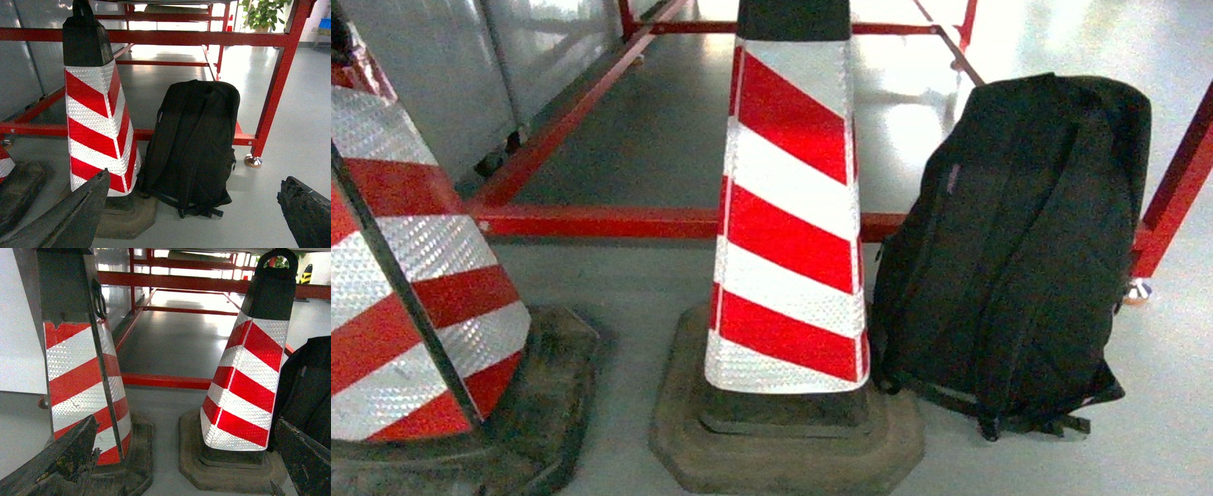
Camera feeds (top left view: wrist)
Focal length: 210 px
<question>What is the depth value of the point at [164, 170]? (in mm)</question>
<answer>Around 724 millimetres.</answer>
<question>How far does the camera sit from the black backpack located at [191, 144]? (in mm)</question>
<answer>668 millimetres or so.</answer>
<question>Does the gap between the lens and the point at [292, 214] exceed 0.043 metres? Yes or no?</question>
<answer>Yes</answer>
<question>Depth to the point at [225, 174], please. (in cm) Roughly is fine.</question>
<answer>It's 70 centimetres away.</answer>
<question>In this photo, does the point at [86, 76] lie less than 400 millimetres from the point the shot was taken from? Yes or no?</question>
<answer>No</answer>
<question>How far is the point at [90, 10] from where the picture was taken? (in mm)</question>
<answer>Close to 479 millimetres.</answer>
